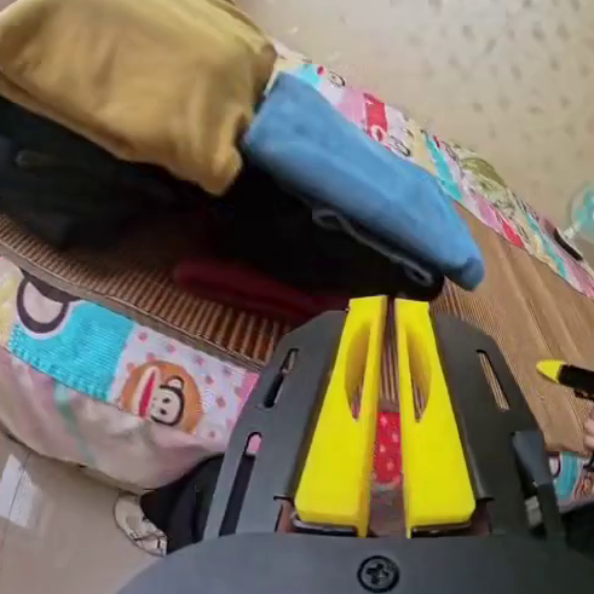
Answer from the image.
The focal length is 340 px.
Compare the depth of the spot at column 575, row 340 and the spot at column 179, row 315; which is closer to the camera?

spot at column 179, row 315

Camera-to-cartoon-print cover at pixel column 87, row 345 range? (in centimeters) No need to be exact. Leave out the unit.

35

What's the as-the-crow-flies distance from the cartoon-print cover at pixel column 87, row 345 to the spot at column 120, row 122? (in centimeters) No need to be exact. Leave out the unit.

23

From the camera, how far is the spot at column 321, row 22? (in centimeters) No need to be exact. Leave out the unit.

161

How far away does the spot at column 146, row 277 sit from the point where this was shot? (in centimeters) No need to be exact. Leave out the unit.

43

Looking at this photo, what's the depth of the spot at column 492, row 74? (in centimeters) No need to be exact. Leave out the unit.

155

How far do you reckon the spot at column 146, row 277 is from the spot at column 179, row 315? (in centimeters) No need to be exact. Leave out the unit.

7

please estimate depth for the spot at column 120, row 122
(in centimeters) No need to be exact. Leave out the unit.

25

